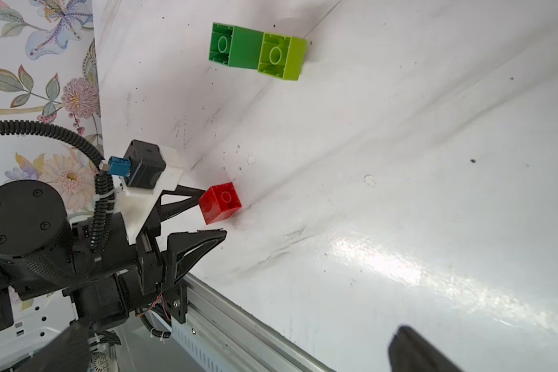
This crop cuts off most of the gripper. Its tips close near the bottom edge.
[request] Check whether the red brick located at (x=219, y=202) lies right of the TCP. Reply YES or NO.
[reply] NO
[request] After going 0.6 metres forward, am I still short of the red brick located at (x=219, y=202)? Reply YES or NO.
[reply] NO
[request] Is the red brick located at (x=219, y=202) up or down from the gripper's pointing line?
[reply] down
